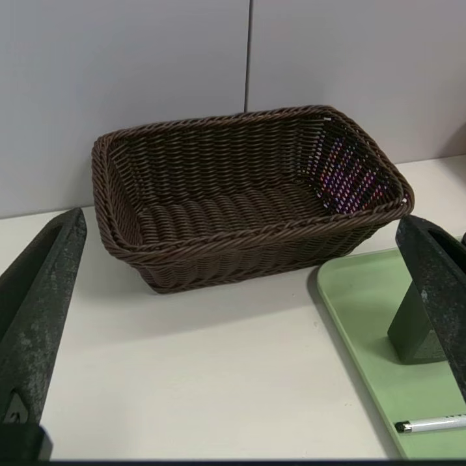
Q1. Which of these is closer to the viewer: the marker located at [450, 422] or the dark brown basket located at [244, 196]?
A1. The marker is in front.

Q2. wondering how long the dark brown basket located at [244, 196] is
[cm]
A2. Estimated 29.4 centimetres.

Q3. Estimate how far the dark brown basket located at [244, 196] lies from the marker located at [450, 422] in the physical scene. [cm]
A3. 32.3 centimetres or so.

